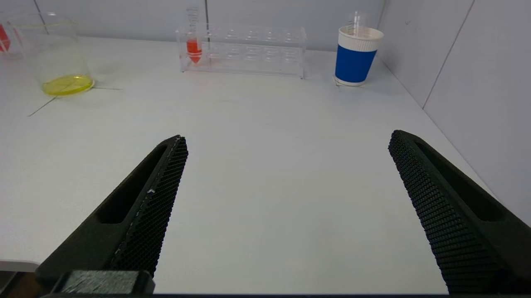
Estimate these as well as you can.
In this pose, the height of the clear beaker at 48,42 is 10.4 centimetres.
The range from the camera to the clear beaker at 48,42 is 37.5 centimetres.
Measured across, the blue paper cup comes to 6.2 centimetres.
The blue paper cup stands 9.0 centimetres high.
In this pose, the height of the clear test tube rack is 4.9 centimetres.
